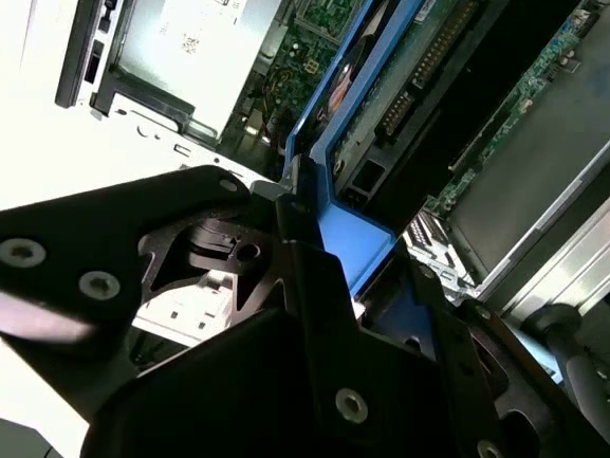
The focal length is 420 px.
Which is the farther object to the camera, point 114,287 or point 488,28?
point 488,28

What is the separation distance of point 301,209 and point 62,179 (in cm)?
45.6

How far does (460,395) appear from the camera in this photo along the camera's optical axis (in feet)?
0.263

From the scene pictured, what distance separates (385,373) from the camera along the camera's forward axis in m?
0.082

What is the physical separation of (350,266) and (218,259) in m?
0.045

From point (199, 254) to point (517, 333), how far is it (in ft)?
1.811

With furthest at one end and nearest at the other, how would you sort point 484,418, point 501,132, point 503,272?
point 501,132, point 503,272, point 484,418

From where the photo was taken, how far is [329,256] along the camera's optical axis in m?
0.099

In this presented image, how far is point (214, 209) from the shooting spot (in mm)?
100

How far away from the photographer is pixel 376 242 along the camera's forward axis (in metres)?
0.130

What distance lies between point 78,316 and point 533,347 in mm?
603

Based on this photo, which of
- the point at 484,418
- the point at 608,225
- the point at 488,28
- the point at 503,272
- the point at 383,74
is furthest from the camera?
the point at 608,225

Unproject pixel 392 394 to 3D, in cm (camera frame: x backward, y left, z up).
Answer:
(-7.8, -1.6, -3.1)

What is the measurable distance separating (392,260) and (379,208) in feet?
0.057

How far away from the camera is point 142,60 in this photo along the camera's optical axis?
264 millimetres

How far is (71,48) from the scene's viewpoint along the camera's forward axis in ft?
0.820

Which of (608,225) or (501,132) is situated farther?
(608,225)

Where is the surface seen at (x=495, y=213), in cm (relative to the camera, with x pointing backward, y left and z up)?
(-38.6, -17.8, 1.5)

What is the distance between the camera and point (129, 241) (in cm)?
7.9

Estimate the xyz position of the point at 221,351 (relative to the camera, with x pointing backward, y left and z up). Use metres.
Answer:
(-0.072, 0.014, -0.021)

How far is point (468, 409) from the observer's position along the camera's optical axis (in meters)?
0.078

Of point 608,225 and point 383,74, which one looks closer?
point 383,74

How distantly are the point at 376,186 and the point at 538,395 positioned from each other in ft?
0.230
